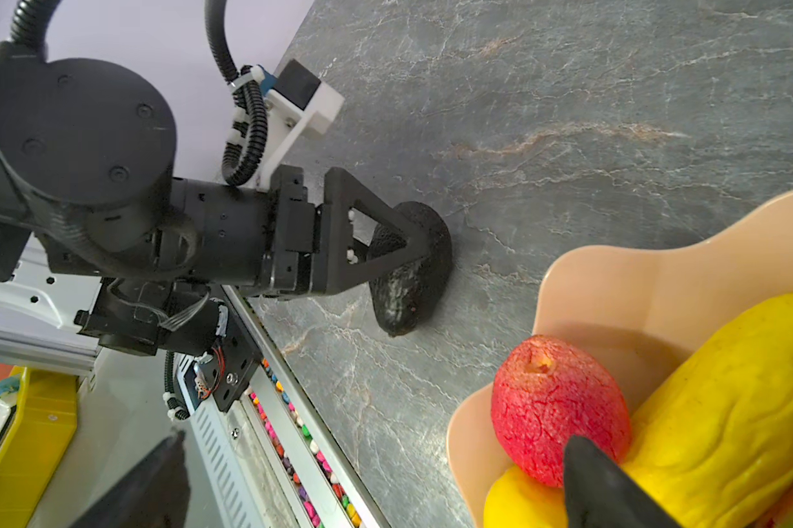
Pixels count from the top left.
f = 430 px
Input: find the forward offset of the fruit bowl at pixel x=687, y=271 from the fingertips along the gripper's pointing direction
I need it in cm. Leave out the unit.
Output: 10
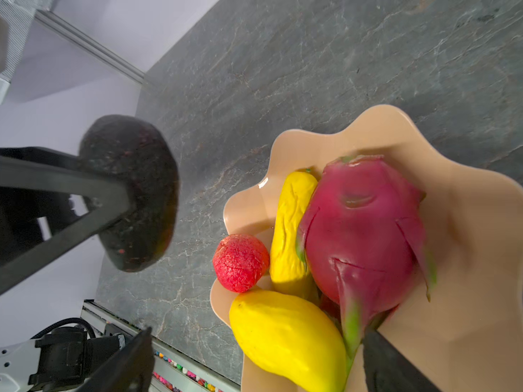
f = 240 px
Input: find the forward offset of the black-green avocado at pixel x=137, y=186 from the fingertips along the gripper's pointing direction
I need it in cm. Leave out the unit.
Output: 7
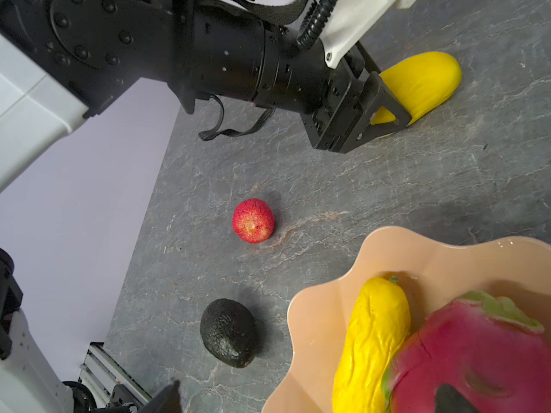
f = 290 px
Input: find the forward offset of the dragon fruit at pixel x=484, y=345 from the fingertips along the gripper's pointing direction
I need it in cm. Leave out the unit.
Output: 4
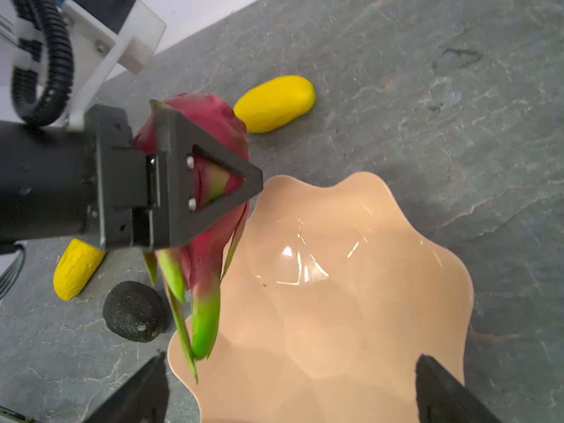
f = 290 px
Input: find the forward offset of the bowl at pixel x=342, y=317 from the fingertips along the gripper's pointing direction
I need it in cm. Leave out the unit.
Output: 13
